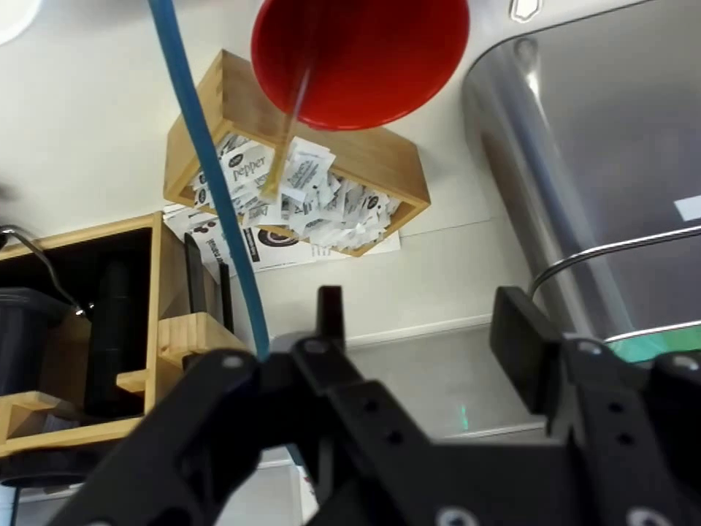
In this image, which is closer: the mug @ x=361, y=66 or the thin stick @ x=281, y=158? Answer in a sentence. The mug is closest.
